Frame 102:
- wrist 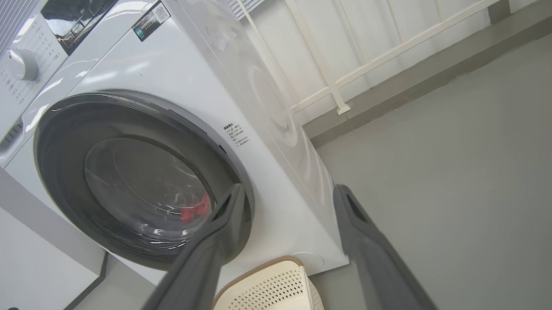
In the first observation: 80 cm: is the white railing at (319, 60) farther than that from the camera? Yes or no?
yes
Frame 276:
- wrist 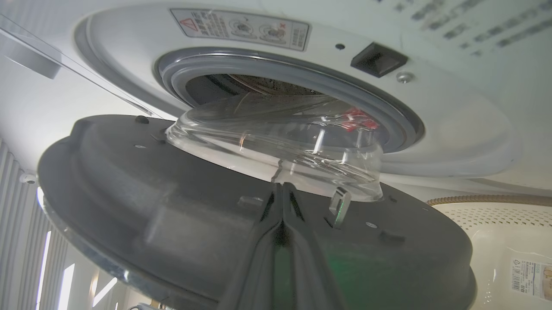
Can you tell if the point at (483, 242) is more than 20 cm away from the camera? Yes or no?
yes
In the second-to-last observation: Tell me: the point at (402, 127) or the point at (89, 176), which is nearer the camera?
the point at (89, 176)
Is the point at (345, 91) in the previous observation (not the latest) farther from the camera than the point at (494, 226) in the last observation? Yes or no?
yes
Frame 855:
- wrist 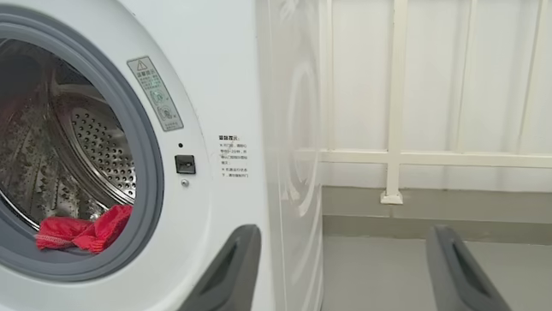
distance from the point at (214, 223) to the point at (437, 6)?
102.2 cm
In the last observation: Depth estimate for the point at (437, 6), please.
117.6 cm
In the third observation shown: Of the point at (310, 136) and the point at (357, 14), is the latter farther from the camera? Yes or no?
yes
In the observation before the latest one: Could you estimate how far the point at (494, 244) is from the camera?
38.4 cm
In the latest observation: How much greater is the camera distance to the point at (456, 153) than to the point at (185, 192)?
72.5 cm
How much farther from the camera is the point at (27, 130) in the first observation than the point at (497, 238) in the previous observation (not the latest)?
7.4 cm
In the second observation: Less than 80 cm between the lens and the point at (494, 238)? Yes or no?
yes
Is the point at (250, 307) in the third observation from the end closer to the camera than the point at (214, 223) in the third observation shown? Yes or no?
no
